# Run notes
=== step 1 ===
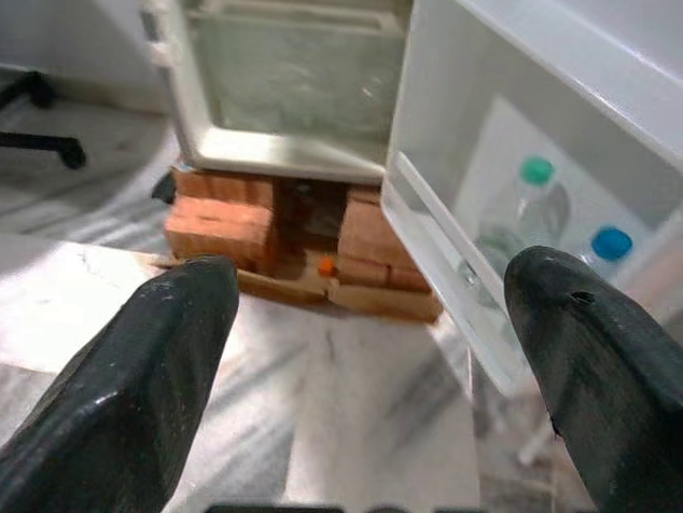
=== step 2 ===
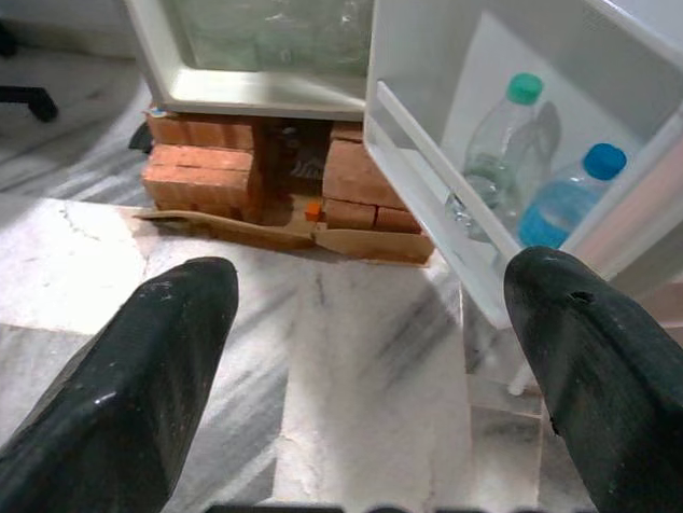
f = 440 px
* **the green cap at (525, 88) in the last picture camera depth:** 382 millimetres
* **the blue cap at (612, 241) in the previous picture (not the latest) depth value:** 351 millimetres
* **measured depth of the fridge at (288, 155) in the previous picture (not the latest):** 820 millimetres
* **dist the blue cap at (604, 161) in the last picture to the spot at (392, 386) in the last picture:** 543 millimetres
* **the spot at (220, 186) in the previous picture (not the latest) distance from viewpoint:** 867 millimetres
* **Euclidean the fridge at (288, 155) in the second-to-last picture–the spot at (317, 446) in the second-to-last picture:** 531 millimetres
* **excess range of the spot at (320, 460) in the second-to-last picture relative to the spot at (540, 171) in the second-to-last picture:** 326 millimetres
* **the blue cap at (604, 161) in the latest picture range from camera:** 327 millimetres
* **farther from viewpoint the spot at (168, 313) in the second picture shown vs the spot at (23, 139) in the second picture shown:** the spot at (23, 139) in the second picture shown
